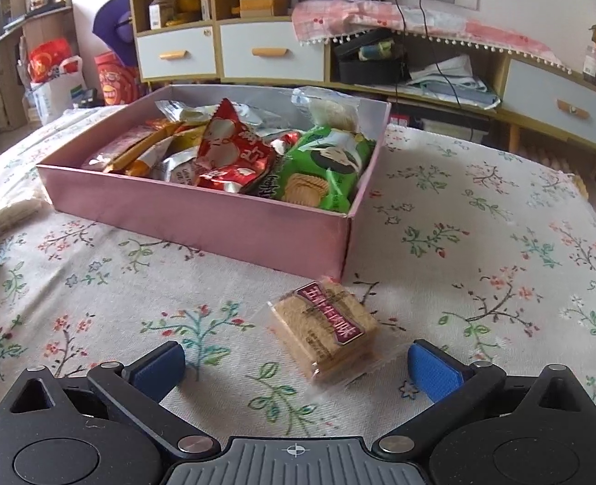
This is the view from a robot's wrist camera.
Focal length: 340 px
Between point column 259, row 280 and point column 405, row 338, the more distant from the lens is point column 259, row 280.
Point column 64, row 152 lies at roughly 236 millimetres from the camera.
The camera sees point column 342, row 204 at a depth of 181 millimetres.
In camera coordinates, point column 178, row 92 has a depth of 349 millimetres.
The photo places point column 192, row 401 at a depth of 129 millimetres.
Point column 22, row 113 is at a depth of 1654 millimetres.
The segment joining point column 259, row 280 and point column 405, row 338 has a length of 83 millimetres.
